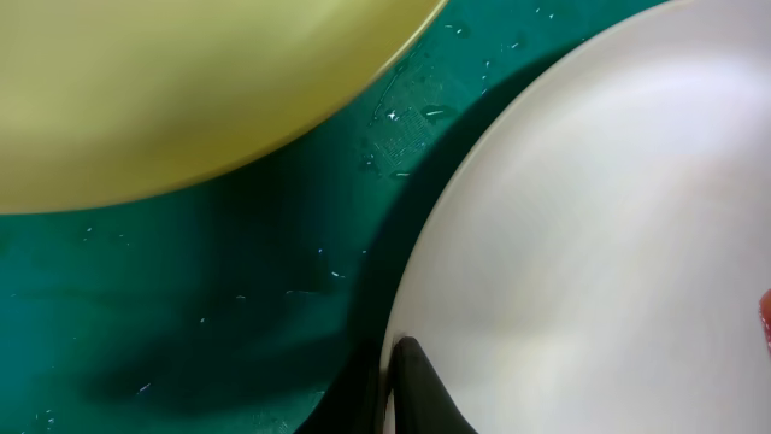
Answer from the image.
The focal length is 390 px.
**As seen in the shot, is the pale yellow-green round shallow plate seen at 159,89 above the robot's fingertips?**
Yes.

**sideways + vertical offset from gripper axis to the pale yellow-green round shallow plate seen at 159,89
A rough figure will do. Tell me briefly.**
Slide 5 centimeters left and 6 centimeters up.

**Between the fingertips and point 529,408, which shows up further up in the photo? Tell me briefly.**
In the photo, the fingertips appear further up.

